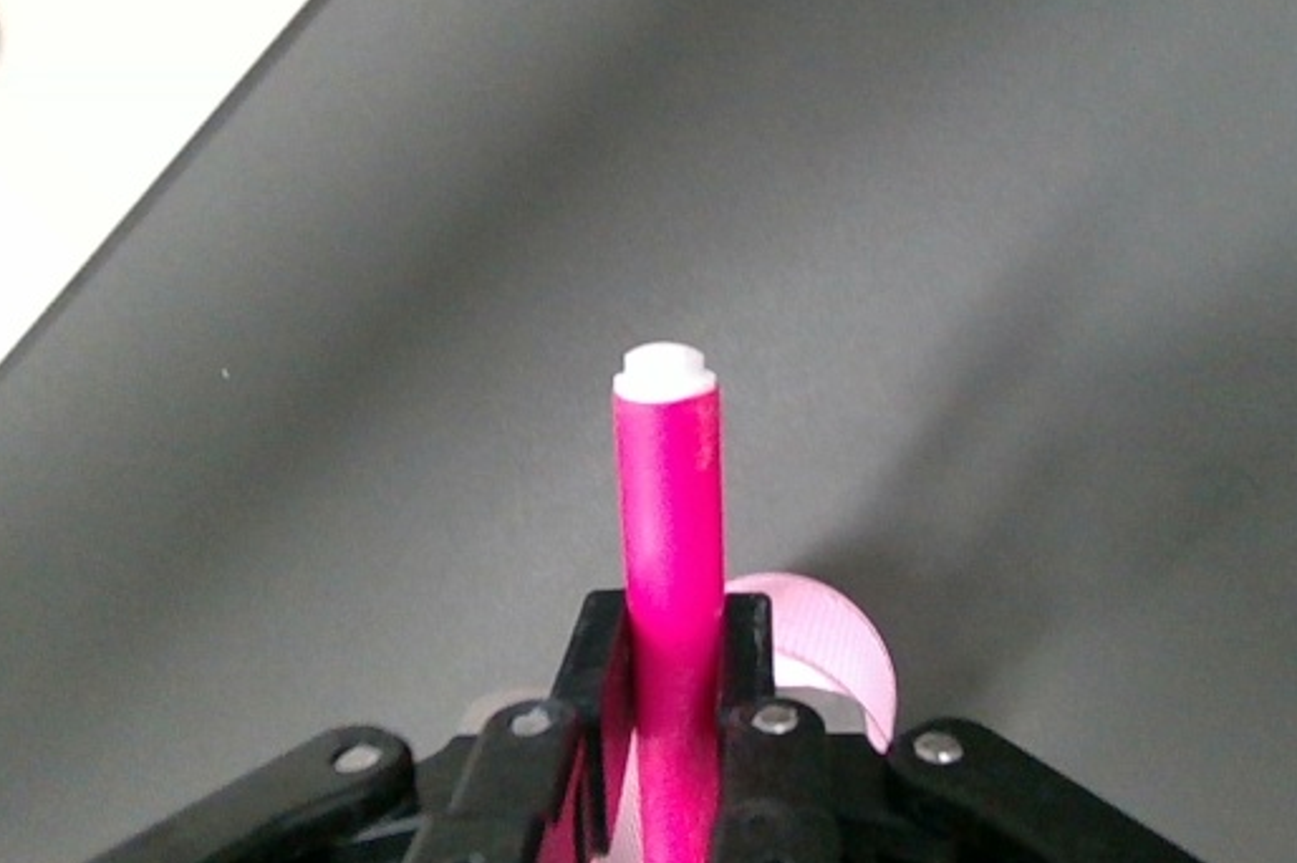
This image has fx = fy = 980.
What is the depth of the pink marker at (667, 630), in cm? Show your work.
Actual size ≈ 1.3 cm
Endpoints: (633, 633), (719, 627)
Size in the image = √((719 − 633)² + (633 − 627)²) = 86 px
Distance from the camera = focal length × actual size ÷ size in the image = 980 × 1.3 ÷ 86 = 14.8 cm
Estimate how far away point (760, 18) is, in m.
0.351
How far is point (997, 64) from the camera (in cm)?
33.7
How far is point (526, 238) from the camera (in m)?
0.363
